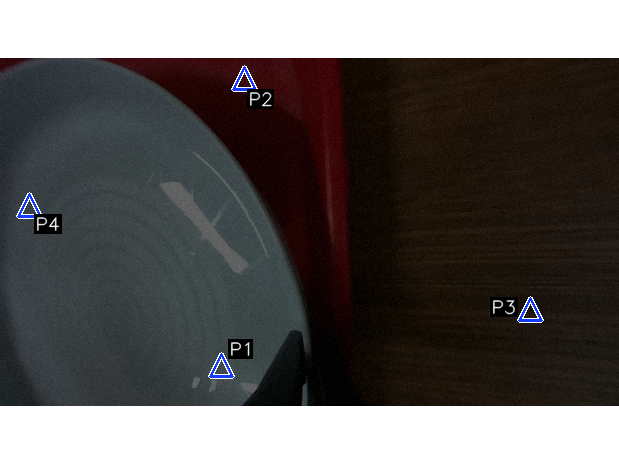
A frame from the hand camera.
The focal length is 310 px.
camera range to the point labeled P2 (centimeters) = 10.6
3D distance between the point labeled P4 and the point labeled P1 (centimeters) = 11.9
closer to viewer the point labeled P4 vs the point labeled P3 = point labeled P3
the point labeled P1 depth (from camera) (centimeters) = 12.1
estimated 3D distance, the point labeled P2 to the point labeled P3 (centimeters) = 11.4
